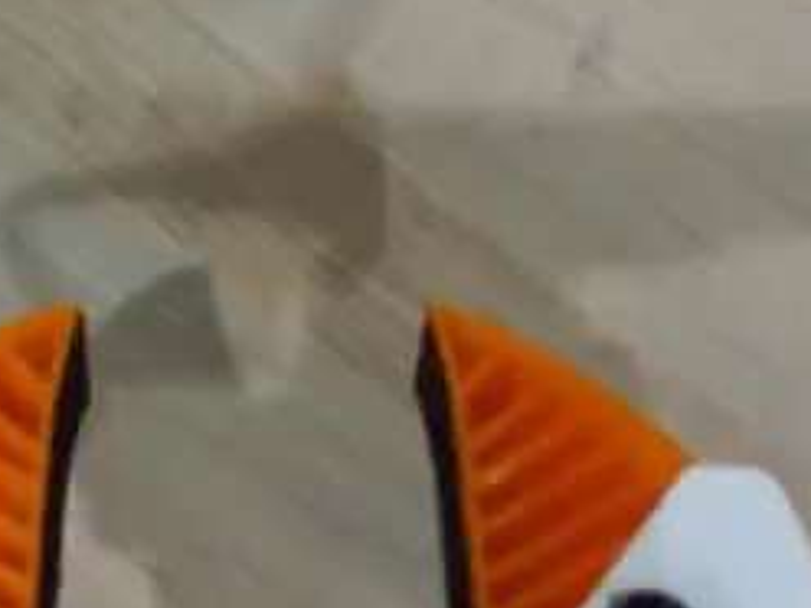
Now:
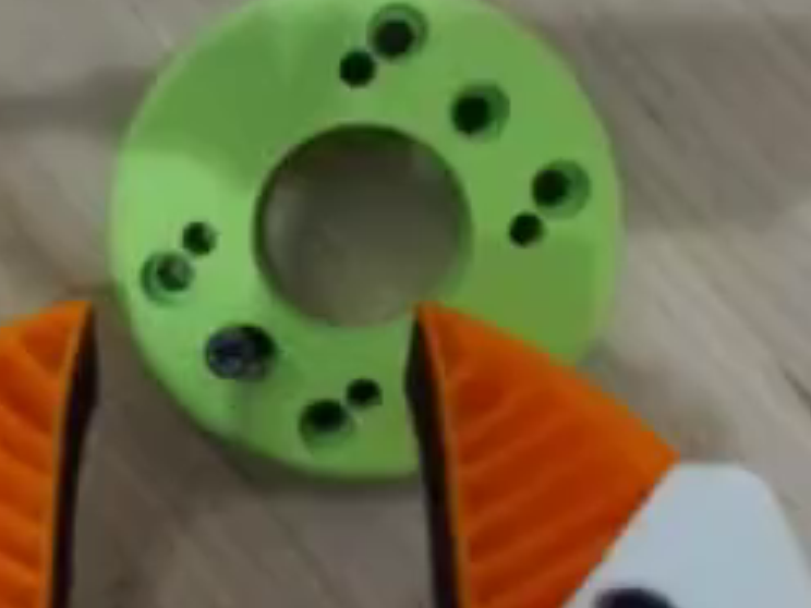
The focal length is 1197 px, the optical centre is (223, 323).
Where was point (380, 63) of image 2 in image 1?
out of view
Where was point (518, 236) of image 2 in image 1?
out of view
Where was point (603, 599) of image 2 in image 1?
on the gripper
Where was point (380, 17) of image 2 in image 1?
out of view
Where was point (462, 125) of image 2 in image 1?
out of view
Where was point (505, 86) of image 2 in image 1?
out of view
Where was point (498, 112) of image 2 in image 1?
out of view
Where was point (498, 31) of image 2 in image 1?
out of view
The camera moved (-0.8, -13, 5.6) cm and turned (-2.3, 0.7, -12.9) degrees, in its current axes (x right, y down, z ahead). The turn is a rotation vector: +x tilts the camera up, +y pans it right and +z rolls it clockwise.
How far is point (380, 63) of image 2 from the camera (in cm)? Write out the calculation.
Match in image 1: out of view, so can't triangulate
Depth ~ 20.1 cm
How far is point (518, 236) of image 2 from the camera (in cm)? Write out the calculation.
Match in image 1: out of view, so can't triangulate
Depth ~ 20.8 cm
